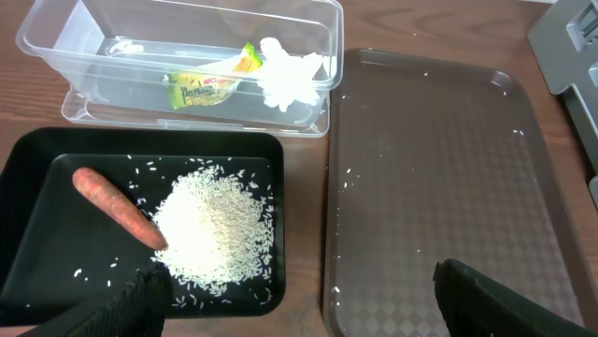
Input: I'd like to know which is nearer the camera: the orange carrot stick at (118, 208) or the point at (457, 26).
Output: Should be the orange carrot stick at (118, 208).
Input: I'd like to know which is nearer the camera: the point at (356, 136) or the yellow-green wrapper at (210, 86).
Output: Should be the yellow-green wrapper at (210, 86).
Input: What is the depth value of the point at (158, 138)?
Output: About 33.7 centimeters from the camera.
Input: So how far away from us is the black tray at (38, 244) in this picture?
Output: I'd estimate 29.9 centimeters.
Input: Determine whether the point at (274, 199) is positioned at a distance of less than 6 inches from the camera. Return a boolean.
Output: false
